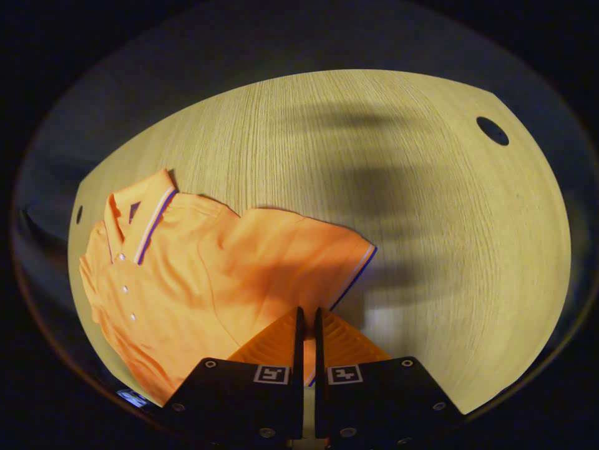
closer to camera: the spot at pixel (228, 210) or the spot at pixel (375, 212)? Answer in JSON.

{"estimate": "spot at pixel (375, 212)"}

Is the spot at pixel (184, 290) less than 40 cm out from the lens? Answer in JSON.

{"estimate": true}

Estimate the distance between the camera and the spot at pixel (223, 264). (Unit: centimeters) Answer in JSON.

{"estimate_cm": 15.0}

what is distance between the spot at pixel (180, 295) and the spot at pixel (253, 130)
(Unit: centimeters) Answer in JSON.

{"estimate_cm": 19.8}

Between the spot at pixel (253, 130) and the spot at pixel (180, 295), what's closest to the camera? Answer in JSON.

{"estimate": "spot at pixel (180, 295)"}

